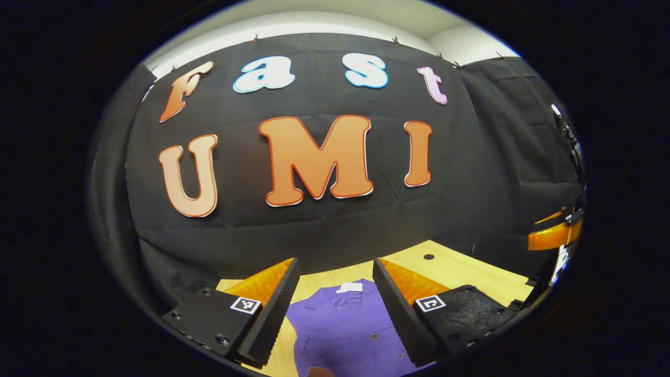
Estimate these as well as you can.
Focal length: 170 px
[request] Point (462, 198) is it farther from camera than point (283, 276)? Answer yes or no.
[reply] Yes.
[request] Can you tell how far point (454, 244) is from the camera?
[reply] ~890 mm.
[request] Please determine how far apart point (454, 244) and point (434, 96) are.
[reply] ~1057 mm.
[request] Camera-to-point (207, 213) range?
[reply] ~474 mm.
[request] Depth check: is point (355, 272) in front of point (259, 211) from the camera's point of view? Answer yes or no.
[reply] No.
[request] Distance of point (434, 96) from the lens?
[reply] ~617 mm.
